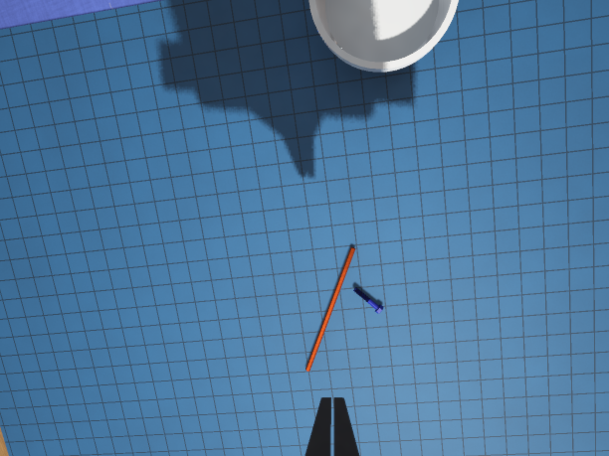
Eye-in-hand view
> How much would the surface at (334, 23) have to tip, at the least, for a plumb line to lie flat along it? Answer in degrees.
89
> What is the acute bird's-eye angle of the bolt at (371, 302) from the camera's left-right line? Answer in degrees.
39
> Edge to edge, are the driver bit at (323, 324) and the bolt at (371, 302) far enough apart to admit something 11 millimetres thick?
No
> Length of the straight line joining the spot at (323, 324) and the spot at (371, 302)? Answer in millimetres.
31
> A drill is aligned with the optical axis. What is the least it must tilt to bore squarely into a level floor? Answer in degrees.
14
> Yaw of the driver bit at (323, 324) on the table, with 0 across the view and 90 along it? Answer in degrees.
71
